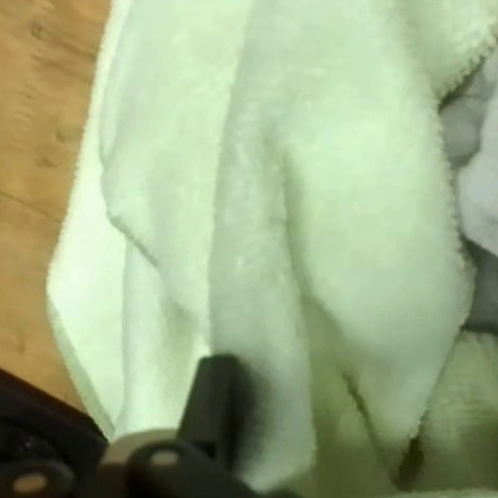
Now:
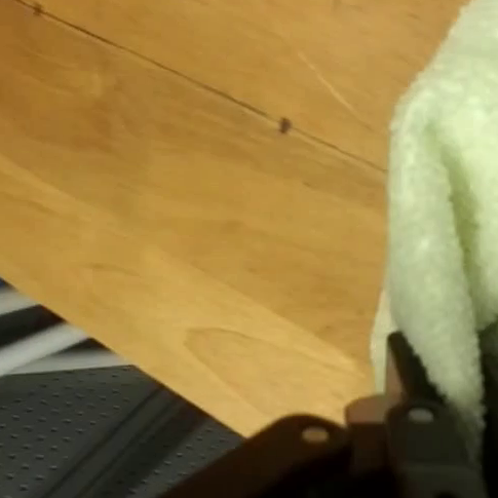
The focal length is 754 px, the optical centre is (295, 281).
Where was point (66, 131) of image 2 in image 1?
out of view
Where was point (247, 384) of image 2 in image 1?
out of view
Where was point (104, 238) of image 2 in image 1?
out of view
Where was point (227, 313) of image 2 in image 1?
out of view
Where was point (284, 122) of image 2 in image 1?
out of view
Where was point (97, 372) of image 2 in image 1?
out of view
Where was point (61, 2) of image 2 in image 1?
out of view
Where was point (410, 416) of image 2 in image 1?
on the gripper
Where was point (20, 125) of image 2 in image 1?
out of view
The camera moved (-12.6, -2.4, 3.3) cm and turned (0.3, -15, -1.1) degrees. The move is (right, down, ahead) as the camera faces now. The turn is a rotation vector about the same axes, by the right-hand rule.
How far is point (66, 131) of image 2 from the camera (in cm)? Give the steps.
In image 1: out of view, so can't triangulate
Estimated depth: about 35.6 cm
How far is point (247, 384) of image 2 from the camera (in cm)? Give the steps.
In image 1: out of view, so can't triangulate
Estimated depth: about 34.7 cm
